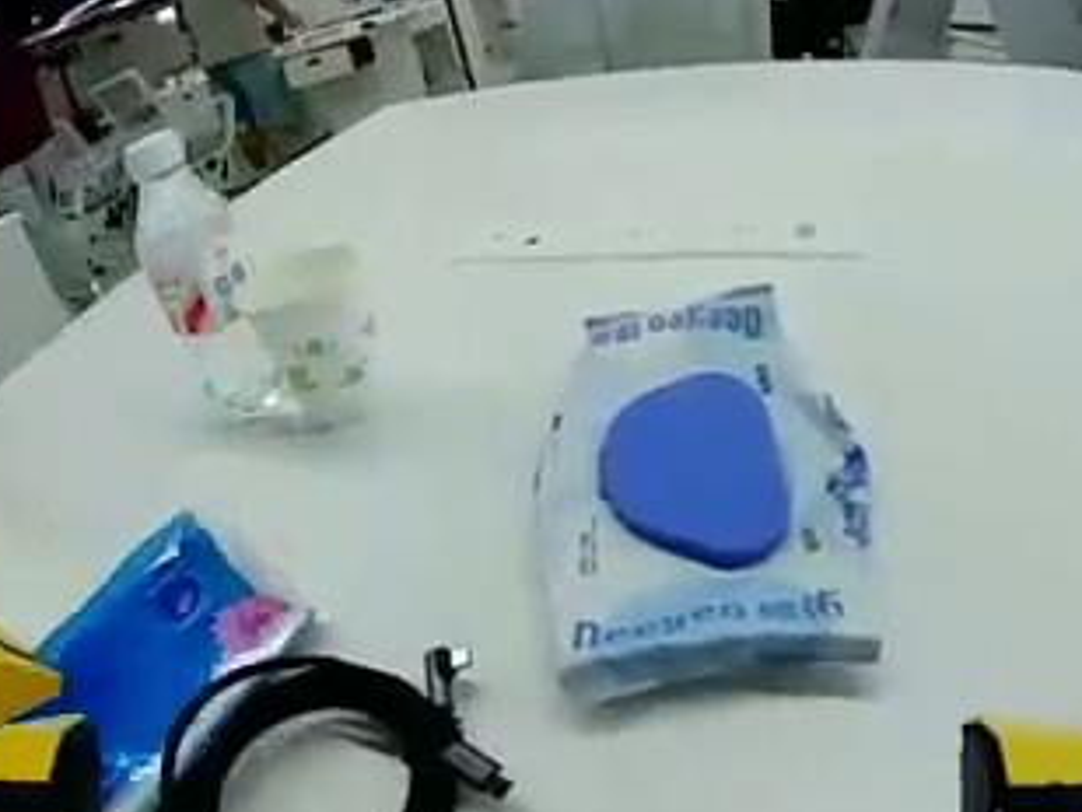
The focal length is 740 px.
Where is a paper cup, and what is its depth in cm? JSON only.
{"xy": [306, 309], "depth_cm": 43.3}
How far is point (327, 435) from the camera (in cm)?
47.6
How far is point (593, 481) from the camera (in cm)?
35.6
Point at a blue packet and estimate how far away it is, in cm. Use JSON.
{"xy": [183, 614], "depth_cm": 30.5}
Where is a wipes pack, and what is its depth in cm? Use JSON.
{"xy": [705, 484], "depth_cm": 32.8}
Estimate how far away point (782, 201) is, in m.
0.652
